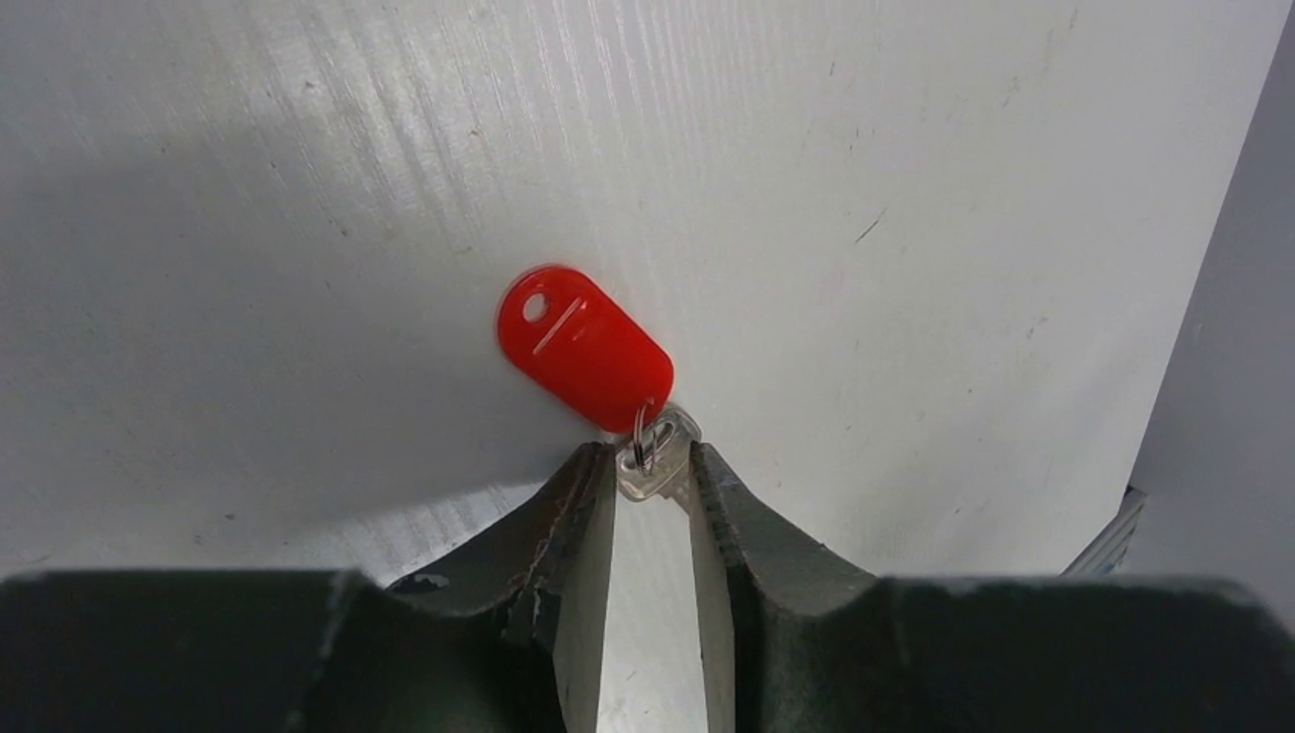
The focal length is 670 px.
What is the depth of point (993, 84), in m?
0.188
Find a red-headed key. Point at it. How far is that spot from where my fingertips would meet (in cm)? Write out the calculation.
Where the fingertips would meet: at (649, 454), depth ≈ 14.9 cm
Red-headed key: at (573, 342), depth ≈ 13.5 cm
Forward = object depth − fingertip depth = 13.5 − 14.9 = -1.4 cm
Right of the fingertips ≈ -1.5 cm
Down from the fingertips ≈ -2.4 cm
Total distance = √(forward² + right² + down²) = √((-1.4)² + (-1.5)² + (-2.4)²) = 3.2 cm
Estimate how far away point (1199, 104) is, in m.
0.278
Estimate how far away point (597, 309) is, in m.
0.135
